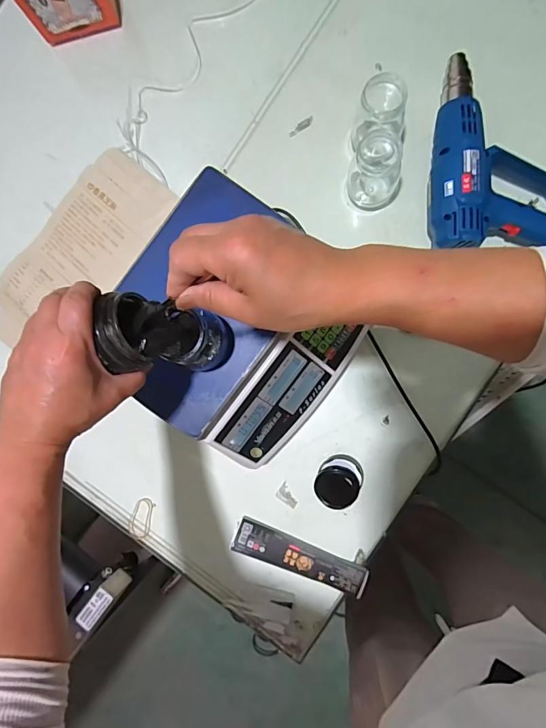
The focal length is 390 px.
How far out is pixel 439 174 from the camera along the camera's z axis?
49.7 centimetres

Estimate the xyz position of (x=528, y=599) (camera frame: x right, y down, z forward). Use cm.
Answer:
(33.0, 30.5, 51.0)

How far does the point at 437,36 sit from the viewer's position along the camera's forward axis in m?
0.568

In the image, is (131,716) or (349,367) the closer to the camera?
(349,367)

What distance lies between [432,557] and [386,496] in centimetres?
53.0

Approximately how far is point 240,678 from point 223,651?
0.311 ft

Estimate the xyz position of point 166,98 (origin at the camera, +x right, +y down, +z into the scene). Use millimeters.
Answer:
(-165, -410, 608)

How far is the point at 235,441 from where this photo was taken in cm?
49.1

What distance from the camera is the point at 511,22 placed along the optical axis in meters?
0.550

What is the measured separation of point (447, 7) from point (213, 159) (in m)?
0.398

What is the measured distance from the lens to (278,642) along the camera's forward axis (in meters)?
0.543

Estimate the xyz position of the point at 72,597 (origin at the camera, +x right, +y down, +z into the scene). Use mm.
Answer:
(-246, 287, 483)

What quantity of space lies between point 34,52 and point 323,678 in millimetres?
1584

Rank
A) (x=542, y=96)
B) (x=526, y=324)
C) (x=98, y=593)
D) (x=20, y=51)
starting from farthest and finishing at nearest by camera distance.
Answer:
(x=20, y=51) > (x=542, y=96) > (x=98, y=593) > (x=526, y=324)

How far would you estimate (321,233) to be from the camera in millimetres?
573

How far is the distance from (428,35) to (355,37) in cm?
10.4

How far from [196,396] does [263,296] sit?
0.845 ft

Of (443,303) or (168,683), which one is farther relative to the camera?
(168,683)

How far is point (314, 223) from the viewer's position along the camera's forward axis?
0.573m

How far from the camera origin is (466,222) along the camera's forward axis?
477mm

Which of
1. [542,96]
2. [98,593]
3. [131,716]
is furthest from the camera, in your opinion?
[131,716]

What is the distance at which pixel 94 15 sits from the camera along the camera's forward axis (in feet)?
1.949

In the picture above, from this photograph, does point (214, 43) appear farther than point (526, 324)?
Yes
